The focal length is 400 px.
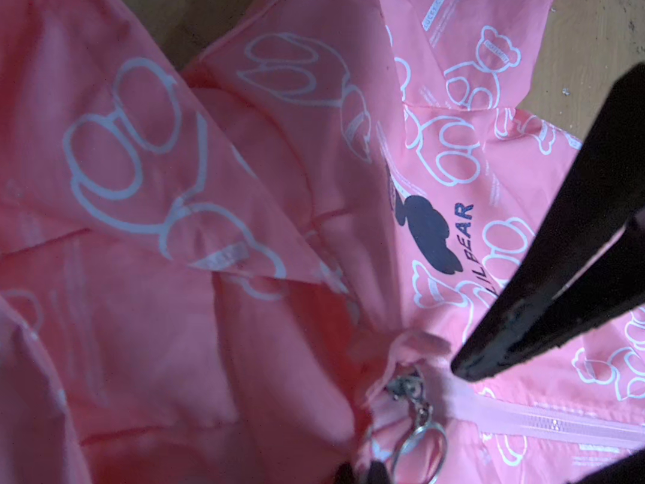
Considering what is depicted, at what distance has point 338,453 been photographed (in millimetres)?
117

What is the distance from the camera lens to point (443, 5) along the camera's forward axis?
0.248 meters

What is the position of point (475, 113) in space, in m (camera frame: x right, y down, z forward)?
(0.093, -0.072, 0.239)

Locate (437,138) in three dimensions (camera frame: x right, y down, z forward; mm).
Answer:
(66, -54, 225)

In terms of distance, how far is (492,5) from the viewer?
0.259 metres

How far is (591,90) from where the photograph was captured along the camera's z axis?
352 millimetres

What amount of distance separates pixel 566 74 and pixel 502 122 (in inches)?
5.57

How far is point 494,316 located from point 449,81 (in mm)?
185

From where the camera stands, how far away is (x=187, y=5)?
0.704 ft

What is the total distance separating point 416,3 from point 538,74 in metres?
0.141

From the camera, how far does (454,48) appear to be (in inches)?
9.59

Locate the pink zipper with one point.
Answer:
(557, 424)

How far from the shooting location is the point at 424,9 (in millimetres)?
242

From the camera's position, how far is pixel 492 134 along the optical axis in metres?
0.251
